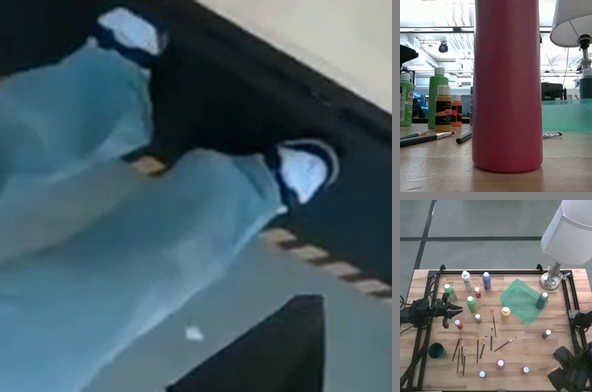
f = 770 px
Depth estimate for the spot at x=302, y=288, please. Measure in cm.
approximately 145.4 centimetres
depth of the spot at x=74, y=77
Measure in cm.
approximately 115.0 centimetres
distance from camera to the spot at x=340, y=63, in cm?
approximately 33.6 centimetres
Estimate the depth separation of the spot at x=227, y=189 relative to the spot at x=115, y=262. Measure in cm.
approximately 21.6 centimetres
